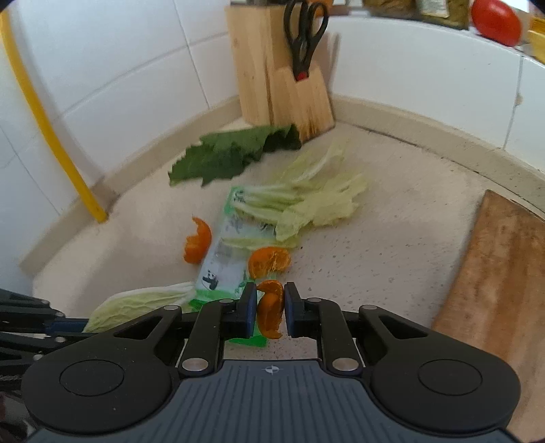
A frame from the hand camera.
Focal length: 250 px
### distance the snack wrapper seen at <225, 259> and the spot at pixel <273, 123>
22.4 cm

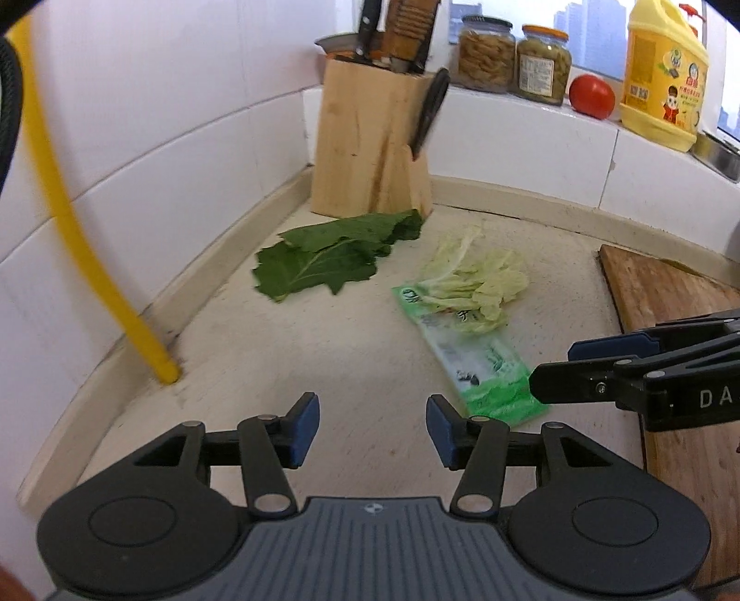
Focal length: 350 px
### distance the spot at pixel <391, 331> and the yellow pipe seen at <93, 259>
25.8 cm

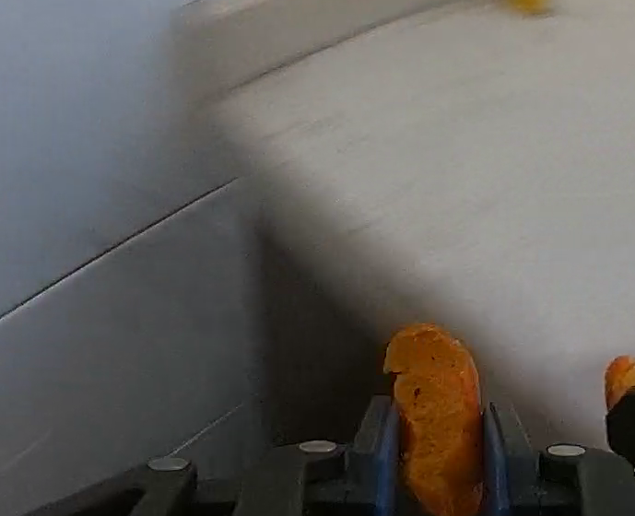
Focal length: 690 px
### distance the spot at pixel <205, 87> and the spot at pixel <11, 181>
10.1 cm

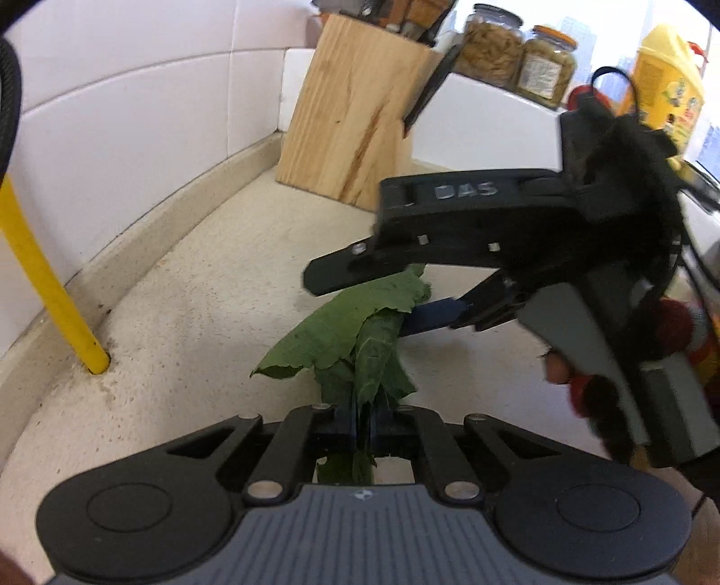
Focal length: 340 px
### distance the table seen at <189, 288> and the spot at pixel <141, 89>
16.9 cm

